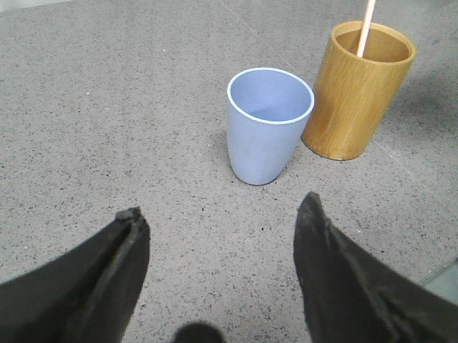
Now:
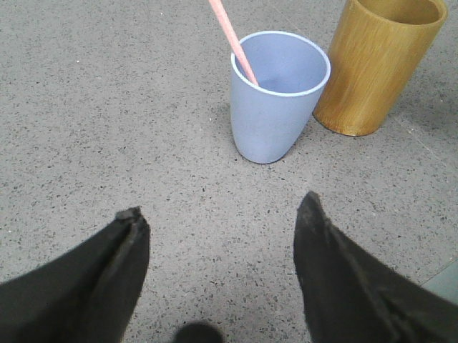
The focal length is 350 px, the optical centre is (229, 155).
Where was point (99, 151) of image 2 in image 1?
[107, 174]
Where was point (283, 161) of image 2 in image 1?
[275, 182]
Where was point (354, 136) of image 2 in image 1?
[340, 160]
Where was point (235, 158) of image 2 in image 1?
[232, 181]
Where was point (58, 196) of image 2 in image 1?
[70, 215]
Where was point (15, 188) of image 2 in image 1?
[30, 208]
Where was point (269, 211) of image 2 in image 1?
[263, 229]
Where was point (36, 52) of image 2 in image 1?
[49, 85]
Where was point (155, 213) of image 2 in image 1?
[158, 230]
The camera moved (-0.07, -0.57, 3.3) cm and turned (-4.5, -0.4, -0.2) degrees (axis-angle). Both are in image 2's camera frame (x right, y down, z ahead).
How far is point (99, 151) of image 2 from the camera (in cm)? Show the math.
In image 1: (107, 174)
Lens distortion: small
With the camera's turn undone = (107, 174) rotated by (4.5, 0.4, 0.2) degrees = (110, 146)
Shift in x = 110 - 99 = 11 px
Pixels from centre = 110 - 229 = -119 px
Depth = (focal length × move right - pixels from centre × move ahead) / shift = (350 × (-0.07) - (-119) × 3.3) / 11 = (-24.5 - (-392.7)) / 11 = 368.2 / 11 = 33.5 cm
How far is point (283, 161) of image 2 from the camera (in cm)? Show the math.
In image 1: (275, 182)
Lens distortion: small
With the camera's turn undone = (275, 182) rotated by (4.5, 0.4, 0.2) degrees = (277, 155)
Shift in x = 277 - 283 = -6 px, too small to triangulate
Depth by eye ≈ 35.0 cm
